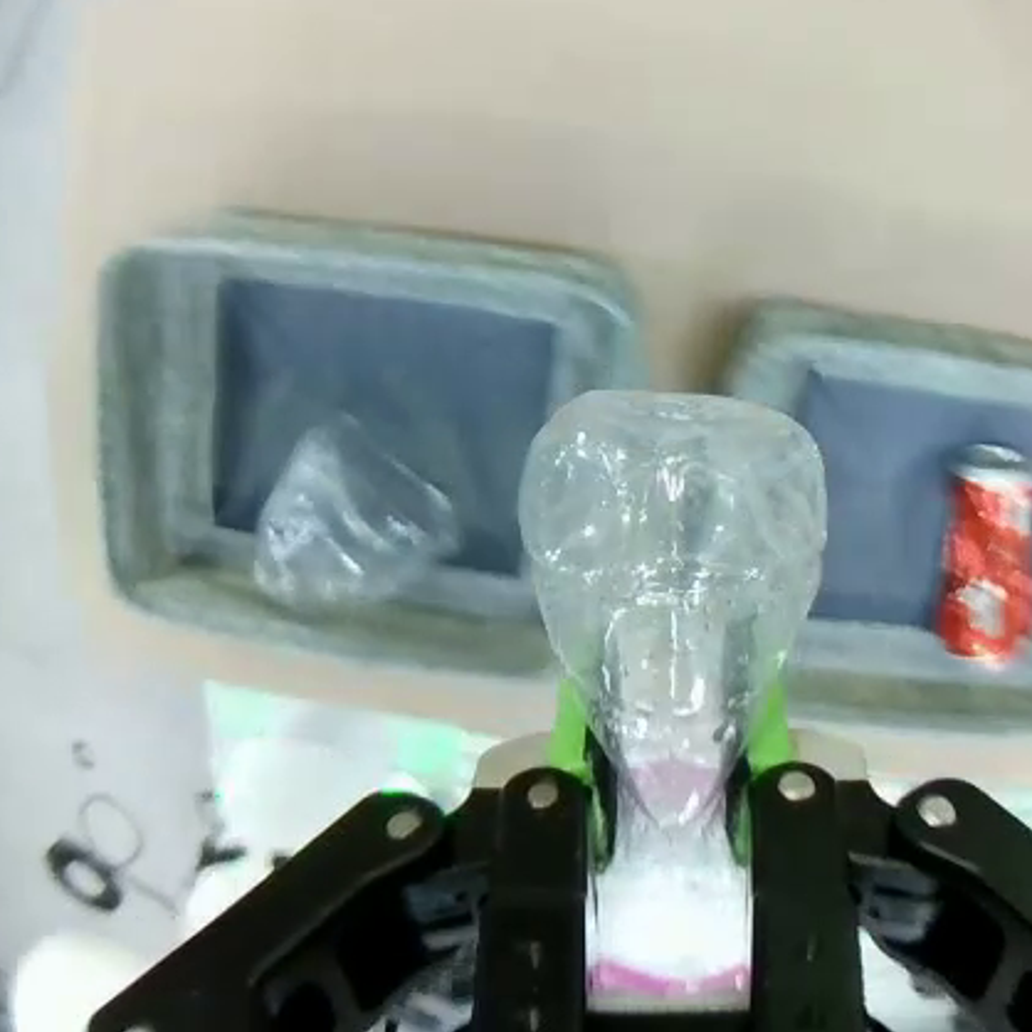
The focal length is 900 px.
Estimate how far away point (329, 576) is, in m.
0.49
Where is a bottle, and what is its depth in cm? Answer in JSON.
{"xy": [672, 551], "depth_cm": 11.5}
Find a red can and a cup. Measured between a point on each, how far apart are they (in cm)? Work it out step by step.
Red can: pixel (988, 556), depth ≈ 48.6 cm
Cup: pixel (354, 519), depth ≈ 48.3 cm
Difference across the image ≈ 36.1 cm
Depth difference = 48.6 - 48.3 = 0.3 cm
Distance = √(difference across the image² + depth difference²) = √(36.1² + 0.3²) = 36.1 cm
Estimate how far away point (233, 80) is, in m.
0.46
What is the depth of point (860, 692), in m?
0.53
